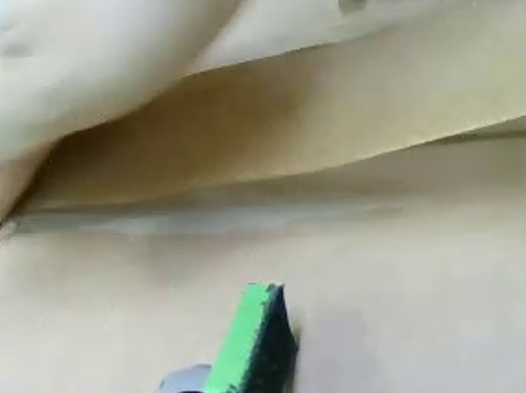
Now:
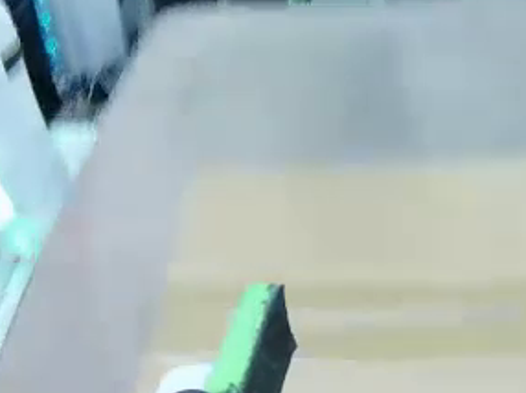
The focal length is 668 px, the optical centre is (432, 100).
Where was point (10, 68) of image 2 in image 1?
out of view
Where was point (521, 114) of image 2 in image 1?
out of view
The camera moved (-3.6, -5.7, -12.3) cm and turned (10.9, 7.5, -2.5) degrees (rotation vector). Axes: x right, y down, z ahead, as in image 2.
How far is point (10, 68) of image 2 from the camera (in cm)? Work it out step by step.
In image 1: out of view, so can't triangulate
Estimated depth ≈ 62.5 cm
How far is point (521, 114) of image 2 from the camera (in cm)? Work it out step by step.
In image 1: out of view, so can't triangulate
Estimated depth ≈ 66.1 cm
